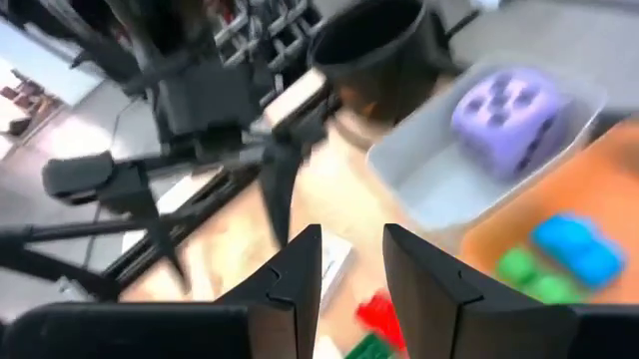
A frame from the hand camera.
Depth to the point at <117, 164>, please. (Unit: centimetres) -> 19
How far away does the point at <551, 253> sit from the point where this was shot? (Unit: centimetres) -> 27
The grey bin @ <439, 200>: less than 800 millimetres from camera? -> Yes.
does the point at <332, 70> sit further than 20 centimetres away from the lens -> Yes.
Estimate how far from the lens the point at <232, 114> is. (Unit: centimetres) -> 20
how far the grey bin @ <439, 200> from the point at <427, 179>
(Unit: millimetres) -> 37
